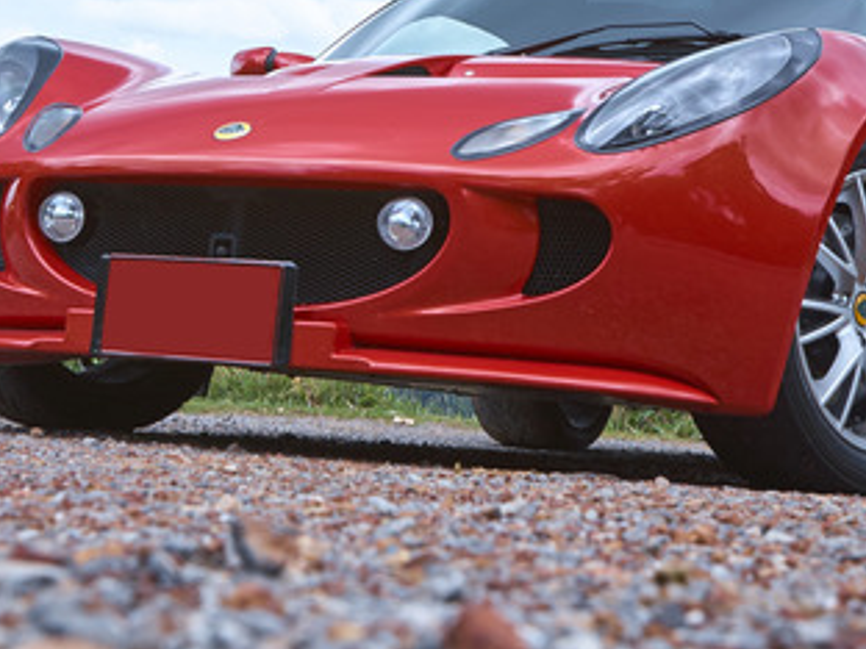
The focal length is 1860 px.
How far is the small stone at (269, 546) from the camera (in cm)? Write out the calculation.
Edges: (228, 536), (302, 557)
Real size ≈ 8.2 cm
Apparent size = √((302 − 228)² + (557 − 536)²) = 77 px
Depth = focal length × real size ÷ apparent size = 1860 × 8.2 ÷ 77 = 198.1 cm
